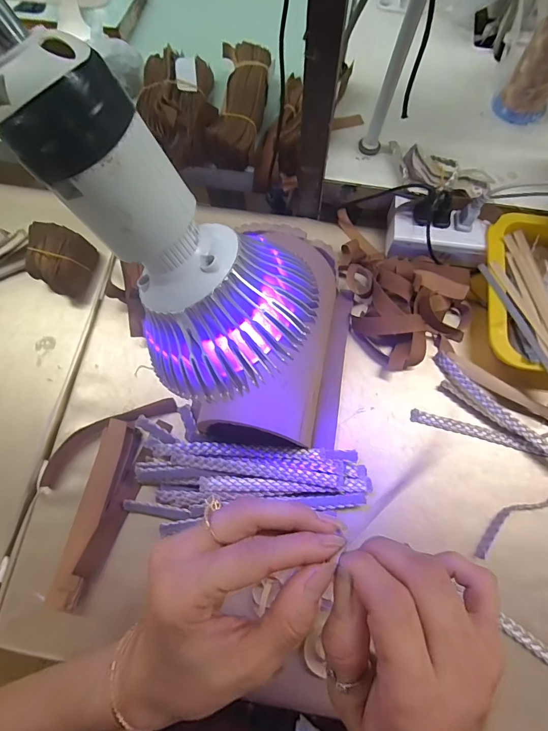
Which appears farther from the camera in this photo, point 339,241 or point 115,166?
point 339,241

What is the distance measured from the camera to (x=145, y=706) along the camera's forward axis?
18.5 cm

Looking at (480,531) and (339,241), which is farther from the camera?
(339,241)

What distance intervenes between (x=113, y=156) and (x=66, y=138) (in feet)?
0.040

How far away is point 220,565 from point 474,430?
345 millimetres

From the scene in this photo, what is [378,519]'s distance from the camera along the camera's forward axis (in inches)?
15.30

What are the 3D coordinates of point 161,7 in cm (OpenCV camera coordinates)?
(-17.7, -56.5, 60.9)

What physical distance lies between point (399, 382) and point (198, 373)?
32.5 cm

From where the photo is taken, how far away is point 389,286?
43.8 centimetres

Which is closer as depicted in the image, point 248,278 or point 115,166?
point 115,166

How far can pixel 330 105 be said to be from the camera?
1.208 feet

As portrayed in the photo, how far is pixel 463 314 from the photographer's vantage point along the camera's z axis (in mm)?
455

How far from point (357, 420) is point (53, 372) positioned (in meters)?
0.354

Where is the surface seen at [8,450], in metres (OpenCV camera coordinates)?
(-0.291, 0.093, 0.422)

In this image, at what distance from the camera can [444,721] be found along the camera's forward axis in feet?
0.473

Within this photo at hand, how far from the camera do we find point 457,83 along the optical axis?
54.4 cm

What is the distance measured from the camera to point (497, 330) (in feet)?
1.353

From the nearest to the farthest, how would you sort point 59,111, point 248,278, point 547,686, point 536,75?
point 59,111
point 248,278
point 547,686
point 536,75

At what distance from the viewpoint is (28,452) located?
0.424 meters

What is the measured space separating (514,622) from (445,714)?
11.44 inches

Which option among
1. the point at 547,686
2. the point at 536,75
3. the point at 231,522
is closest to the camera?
the point at 231,522

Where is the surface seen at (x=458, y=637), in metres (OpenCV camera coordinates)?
(0.076, 0.112, 0.158)

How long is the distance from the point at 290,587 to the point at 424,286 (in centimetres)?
36.3
